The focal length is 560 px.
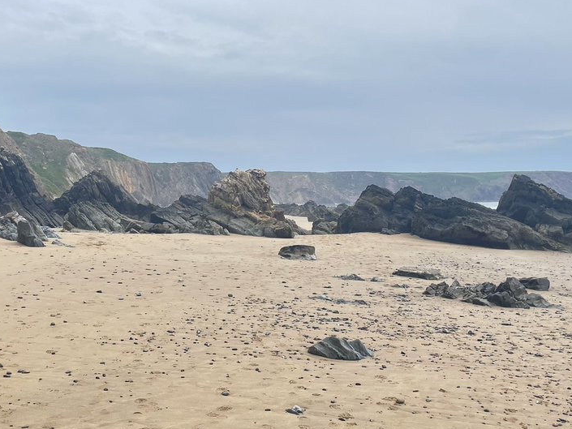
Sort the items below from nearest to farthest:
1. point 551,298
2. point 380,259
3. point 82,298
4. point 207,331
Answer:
point 207,331
point 82,298
point 551,298
point 380,259

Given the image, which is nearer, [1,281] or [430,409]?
[430,409]

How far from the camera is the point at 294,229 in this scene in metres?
51.3

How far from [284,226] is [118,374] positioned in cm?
3600

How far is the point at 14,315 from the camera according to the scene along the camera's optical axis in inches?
505

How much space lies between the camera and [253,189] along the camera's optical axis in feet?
171

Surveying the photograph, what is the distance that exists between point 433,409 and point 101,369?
5.50 m

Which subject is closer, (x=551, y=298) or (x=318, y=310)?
(x=318, y=310)

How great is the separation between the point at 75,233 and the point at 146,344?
95.2ft

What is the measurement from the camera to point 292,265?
2585cm

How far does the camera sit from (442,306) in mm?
17615

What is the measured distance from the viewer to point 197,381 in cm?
919

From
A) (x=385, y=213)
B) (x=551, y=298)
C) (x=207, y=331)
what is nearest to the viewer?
(x=207, y=331)

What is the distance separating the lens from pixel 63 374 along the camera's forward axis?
9.24 m

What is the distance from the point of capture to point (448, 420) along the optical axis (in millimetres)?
8082

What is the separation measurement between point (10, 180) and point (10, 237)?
4418 cm

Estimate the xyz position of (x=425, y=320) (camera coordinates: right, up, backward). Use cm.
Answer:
(377, -288, -1535)

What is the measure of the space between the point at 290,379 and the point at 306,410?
1.44 m

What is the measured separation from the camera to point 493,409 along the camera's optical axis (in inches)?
342

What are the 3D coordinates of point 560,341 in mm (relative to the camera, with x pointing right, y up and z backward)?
(6619, -3055, -13803)

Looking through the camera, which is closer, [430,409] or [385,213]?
[430,409]

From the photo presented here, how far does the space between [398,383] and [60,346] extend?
6.42m

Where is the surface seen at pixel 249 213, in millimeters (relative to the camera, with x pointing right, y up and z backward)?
(-3167, 69, -48162)
